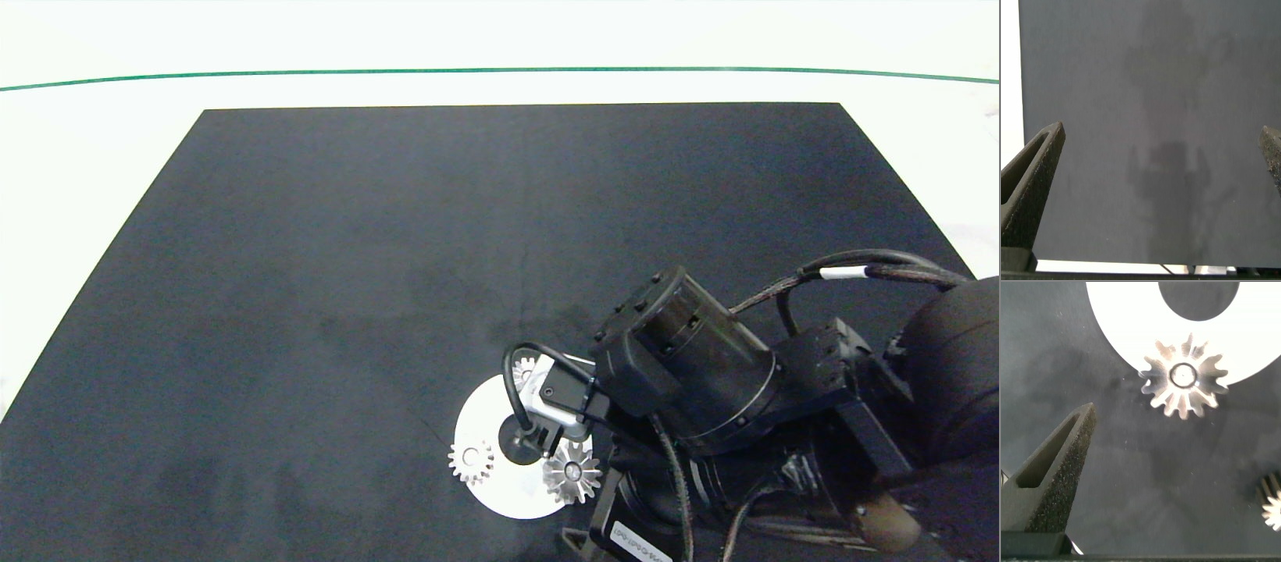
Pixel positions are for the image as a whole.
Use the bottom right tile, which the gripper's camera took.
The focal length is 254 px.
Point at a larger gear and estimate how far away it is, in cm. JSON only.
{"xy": [1184, 374], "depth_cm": 13.0}
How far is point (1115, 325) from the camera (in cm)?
16.5
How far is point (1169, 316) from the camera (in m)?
0.162
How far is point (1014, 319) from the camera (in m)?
0.175
